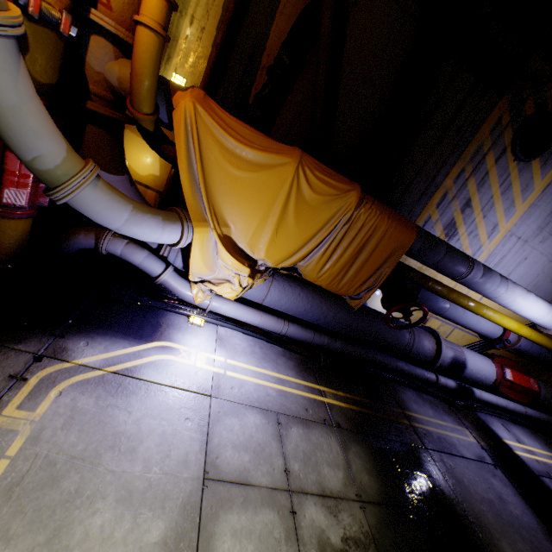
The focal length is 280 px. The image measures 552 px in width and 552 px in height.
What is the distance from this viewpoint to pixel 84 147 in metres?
3.15

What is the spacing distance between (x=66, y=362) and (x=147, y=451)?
1.04 meters

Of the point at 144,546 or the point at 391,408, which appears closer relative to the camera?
the point at 144,546

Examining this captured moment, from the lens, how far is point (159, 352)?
2.92 m

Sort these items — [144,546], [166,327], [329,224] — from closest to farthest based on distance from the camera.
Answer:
[144,546] → [166,327] → [329,224]

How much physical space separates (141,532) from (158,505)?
16cm

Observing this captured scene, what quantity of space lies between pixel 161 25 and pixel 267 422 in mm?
3915

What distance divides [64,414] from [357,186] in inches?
156

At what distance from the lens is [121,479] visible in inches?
72.3

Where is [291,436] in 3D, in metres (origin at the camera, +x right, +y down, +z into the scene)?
(0.16, 1.63, 2.79)

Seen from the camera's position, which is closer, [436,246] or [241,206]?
[241,206]

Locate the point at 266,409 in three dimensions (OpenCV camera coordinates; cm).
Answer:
(-11, 142, 294)

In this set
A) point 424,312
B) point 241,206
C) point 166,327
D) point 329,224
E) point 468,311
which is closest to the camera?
point 166,327

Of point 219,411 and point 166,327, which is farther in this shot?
point 166,327

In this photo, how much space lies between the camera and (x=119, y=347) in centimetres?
273

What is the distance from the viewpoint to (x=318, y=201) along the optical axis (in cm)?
379

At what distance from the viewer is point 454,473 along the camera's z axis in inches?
139

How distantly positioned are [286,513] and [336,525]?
464mm

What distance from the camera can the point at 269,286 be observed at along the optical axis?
4.29 metres

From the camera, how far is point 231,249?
12.1 ft

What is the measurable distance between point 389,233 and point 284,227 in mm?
1625

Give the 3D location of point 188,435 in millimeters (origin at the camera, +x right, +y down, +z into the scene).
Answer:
(-731, 1329, 2305)

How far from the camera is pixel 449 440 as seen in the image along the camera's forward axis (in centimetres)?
411
